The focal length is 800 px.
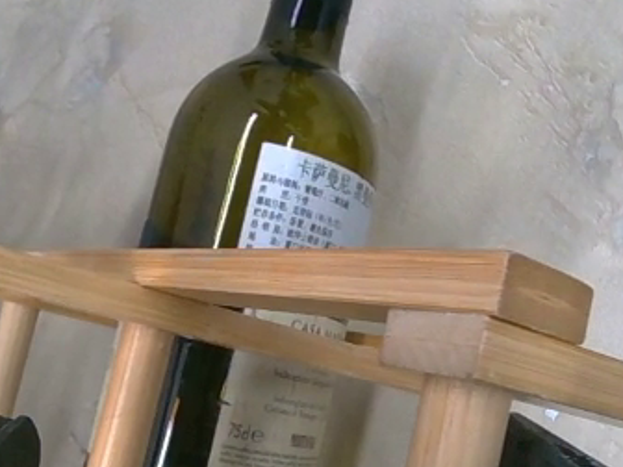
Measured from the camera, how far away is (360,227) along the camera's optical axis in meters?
0.26

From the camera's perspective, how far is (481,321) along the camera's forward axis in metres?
0.11

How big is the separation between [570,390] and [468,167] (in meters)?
0.25

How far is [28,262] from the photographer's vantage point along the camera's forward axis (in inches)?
6.59

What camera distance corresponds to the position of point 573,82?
0.35m

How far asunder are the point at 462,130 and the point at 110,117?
16.4 centimetres

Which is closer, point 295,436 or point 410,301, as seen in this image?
point 410,301

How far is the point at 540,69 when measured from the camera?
1.174 ft

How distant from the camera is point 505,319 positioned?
10.7 centimetres

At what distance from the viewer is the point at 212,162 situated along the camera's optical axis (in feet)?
0.82

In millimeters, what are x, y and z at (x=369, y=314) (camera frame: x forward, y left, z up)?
(131, -10, -13)

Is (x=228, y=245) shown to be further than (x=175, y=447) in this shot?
Yes

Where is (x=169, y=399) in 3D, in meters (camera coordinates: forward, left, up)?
(0.221, 0.040, -0.047)

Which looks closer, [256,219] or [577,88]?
[256,219]

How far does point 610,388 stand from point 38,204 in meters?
0.32

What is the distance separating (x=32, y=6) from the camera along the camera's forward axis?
40.2 cm

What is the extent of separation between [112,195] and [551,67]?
0.21 meters

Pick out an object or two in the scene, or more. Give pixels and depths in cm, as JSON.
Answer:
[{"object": "bottle", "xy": [243, 403], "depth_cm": 22.5}]
